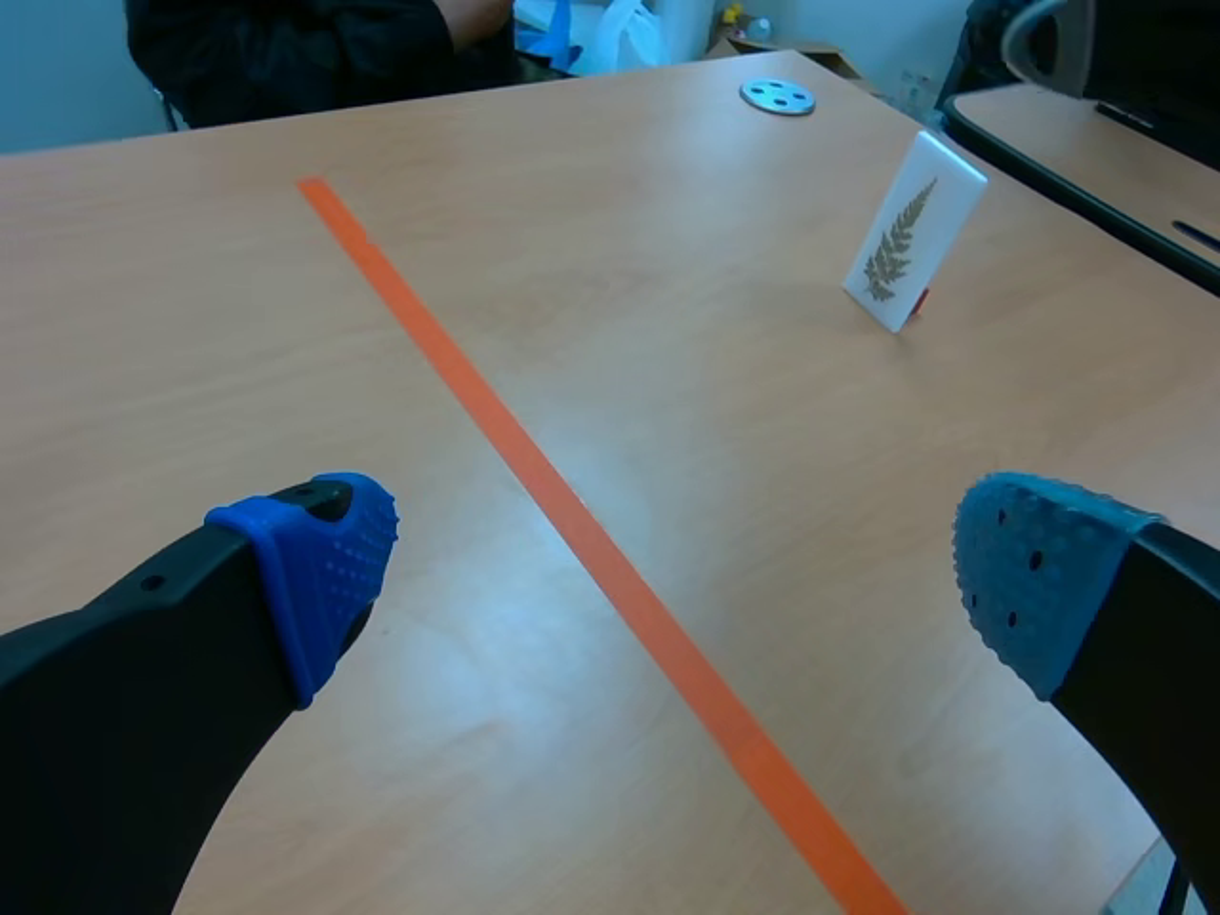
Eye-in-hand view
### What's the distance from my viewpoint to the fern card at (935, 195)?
0.425 metres.

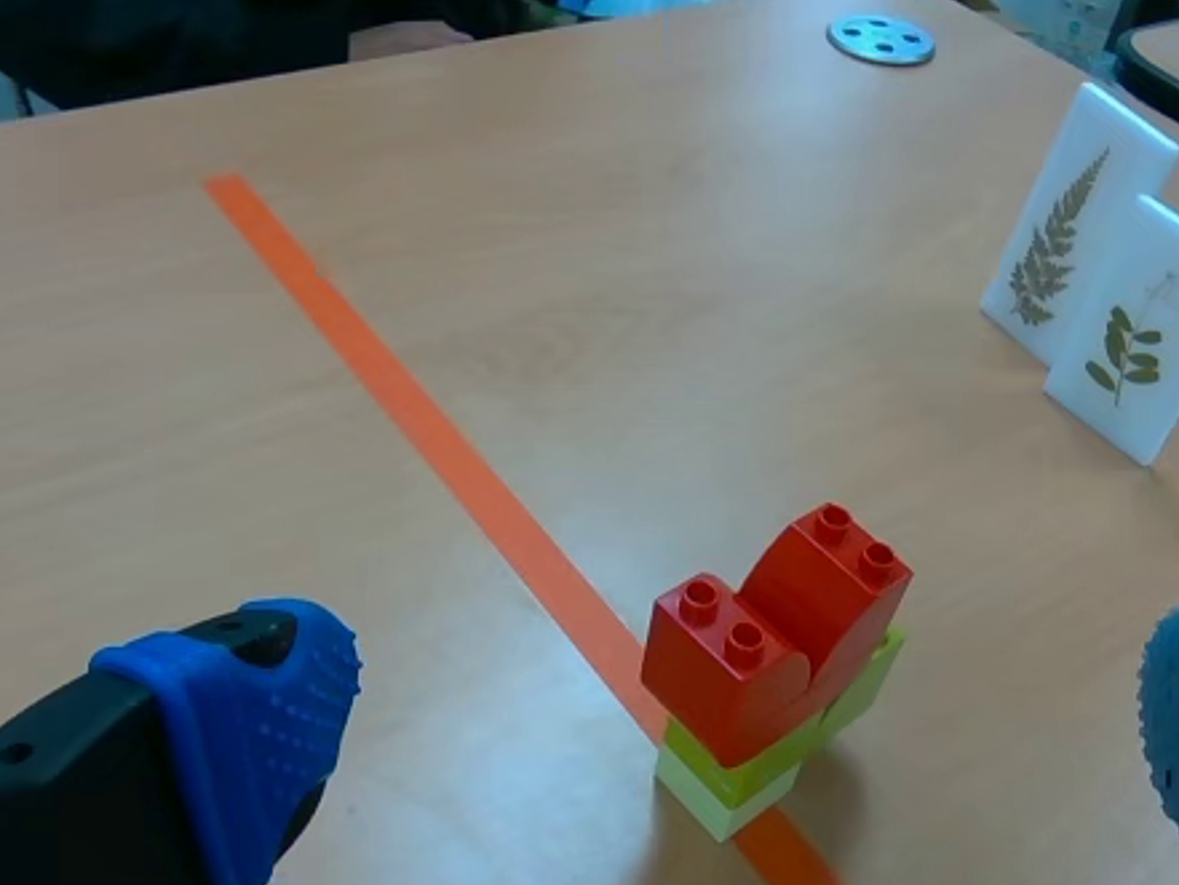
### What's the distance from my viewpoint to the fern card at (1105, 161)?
0.420 metres.

